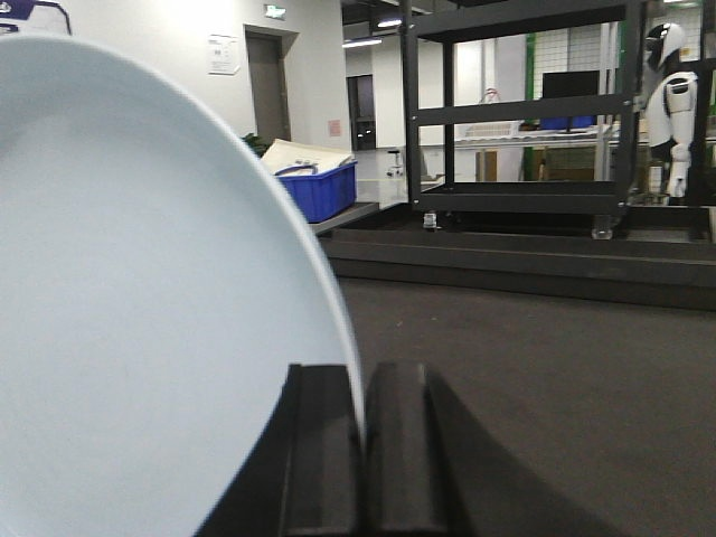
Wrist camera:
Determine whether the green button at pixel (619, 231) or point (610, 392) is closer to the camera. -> Not visible.
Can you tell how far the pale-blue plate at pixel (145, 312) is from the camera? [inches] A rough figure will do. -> 6 in.
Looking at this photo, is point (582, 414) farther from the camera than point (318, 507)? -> Yes.
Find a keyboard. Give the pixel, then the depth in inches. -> Not in view.
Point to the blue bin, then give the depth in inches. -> (320, 191), 71 in
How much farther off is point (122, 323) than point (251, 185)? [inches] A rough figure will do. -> 1 in.
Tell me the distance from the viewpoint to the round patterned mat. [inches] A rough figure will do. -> No round patterned mat in view.
